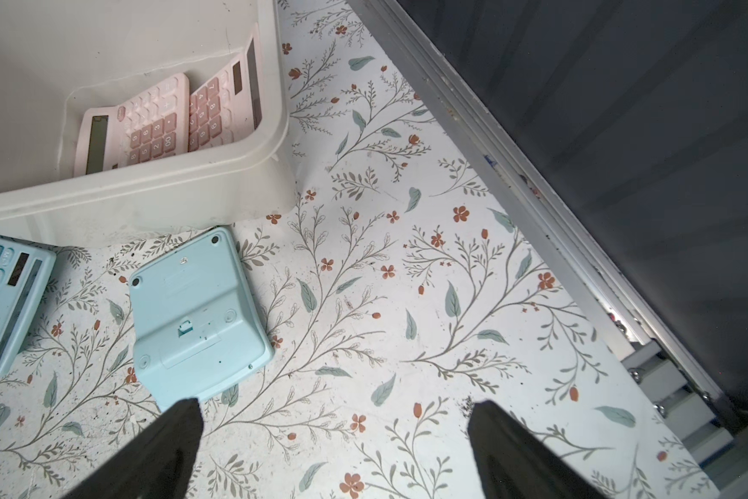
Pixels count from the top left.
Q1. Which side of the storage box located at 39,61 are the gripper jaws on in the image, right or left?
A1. right

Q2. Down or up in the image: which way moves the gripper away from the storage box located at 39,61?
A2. down

